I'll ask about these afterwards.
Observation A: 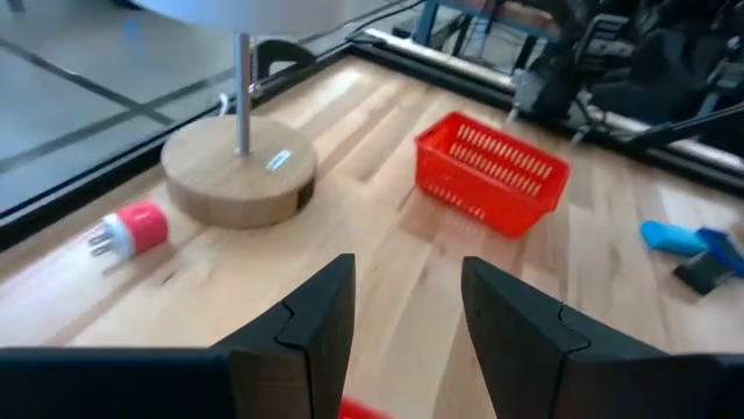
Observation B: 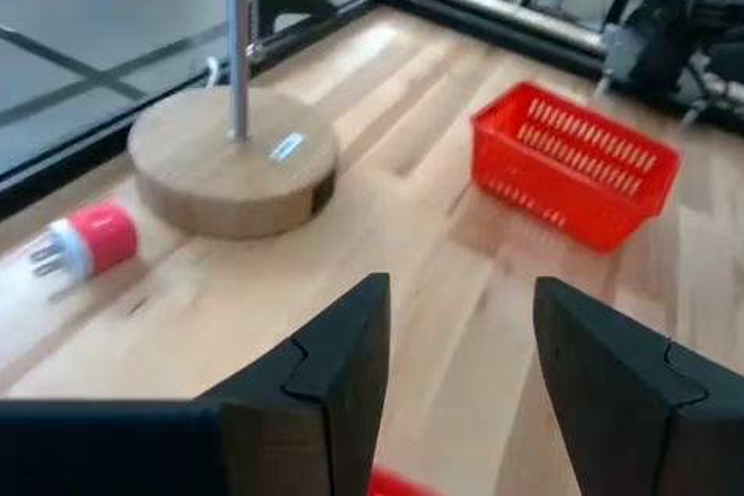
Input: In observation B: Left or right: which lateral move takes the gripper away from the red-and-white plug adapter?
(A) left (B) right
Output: (B)
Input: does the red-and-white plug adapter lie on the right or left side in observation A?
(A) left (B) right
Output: (A)
